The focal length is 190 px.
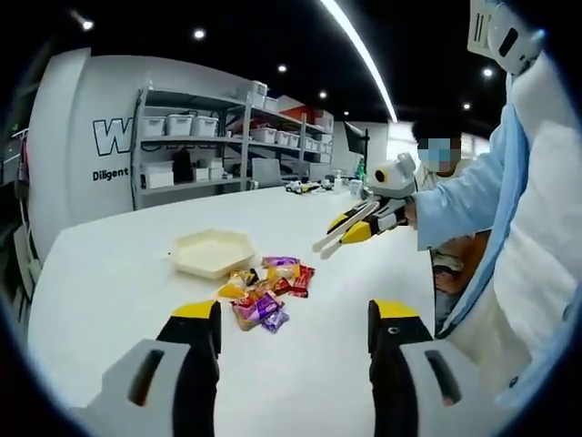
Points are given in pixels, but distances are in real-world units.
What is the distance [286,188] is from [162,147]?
76.86 inches

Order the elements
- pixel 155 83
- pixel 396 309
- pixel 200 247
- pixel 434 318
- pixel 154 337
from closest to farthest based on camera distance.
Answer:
pixel 396 309, pixel 154 337, pixel 434 318, pixel 200 247, pixel 155 83

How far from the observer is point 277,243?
0.554 meters

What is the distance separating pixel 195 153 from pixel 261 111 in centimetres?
123.5

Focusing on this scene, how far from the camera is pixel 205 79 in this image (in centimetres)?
221.5

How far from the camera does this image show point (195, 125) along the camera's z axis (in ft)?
6.043

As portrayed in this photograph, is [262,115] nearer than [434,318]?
No

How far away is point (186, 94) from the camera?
5.354 feet

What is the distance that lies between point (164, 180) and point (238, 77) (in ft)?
7.754

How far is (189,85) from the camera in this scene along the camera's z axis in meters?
2.046

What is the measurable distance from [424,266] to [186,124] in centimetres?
232.5

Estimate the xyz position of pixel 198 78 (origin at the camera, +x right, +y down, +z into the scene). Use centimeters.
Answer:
(-148.1, -215.0, 212.5)

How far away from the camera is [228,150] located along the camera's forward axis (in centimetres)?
295.1

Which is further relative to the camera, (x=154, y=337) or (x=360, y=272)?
(x=360, y=272)

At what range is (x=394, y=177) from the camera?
29.0 cm

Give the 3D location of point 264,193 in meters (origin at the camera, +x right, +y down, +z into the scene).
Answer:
(-0.212, -0.172, 1.332)

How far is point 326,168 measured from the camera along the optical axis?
3.672 m

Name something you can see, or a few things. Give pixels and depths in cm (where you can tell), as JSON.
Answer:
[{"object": "white table", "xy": [127, 290]}, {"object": "cream hexagonal container", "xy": [212, 251], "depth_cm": 45.3}]
